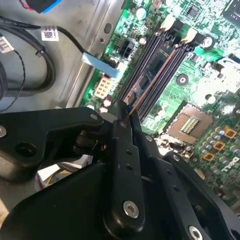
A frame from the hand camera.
[request] Ranking the ram seen at x=153, y=67 and pixel x=8, y=66 by distance from the camera, which comes out farther?
[reply] That would be pixel x=8, y=66.
[request] Which is farther from the spot the photo was taken from, pixel x=17, y=80 or pixel x=15, y=178?
[reply] I think pixel x=17, y=80.
[request] What's the camera's distance to pixel x=119, y=70, in centimetres?
[reply] Close to 18.2 centimetres.
[request] Am I right that pixel x=108, y=39 is closer to the camera than pixel x=53, y=157, or not? Reply YES or NO.
[reply] NO
[request] For this image, determine the depth of pixel x=30, y=116. (Unit: centimetres)
[reply] It's 8.4 centimetres away.
[request] How far is pixel x=53, y=157 from the ram seen at x=153, y=67, in centimetres?
[reply] That's roughly 10.2 centimetres.
